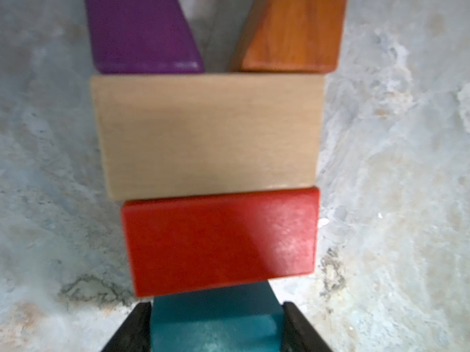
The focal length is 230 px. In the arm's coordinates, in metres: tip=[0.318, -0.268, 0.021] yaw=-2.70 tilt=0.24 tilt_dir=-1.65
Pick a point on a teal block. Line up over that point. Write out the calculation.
Teal block: pixel (212, 334)
Going straight down, the gripper lands at: (213, 312)
Error right in the image: about -0.002 m
Error up in the image: about 0.007 m, ignoring height (the point only appears below the landing spot because of the viewpoint)
Image right, in the arm's axes = (cos(yaw), sin(yaw)) = (cos(-2.70), sin(-2.70)) = (-0.904, -0.427)
Image up, in the arm's axes = (-sin(yaw), cos(yaw)) = (0.427, -0.904)
Move = error right * image right + error up * image up = -0.002 * (-0.904, -0.427) + 0.007 * (0.427, -0.904) = (0.005, -0.005) m
New position = tip + move = (0.318, -0.268) + (0.005, -0.005) = (0.323, -0.273) m
Distance to move = sqrt(0.005^2 + (-0.005)^2) = 0.007 m
Already lined up (within 0.02 m)? 0.007 < 0.02, so yes
